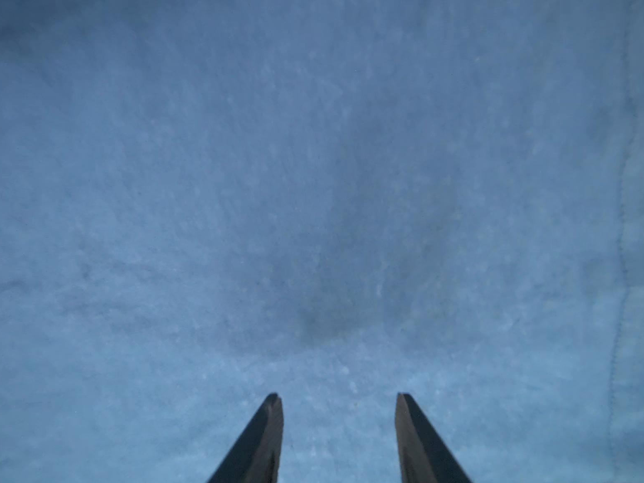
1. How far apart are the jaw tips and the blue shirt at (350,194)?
Estimated at 69 millimeters.
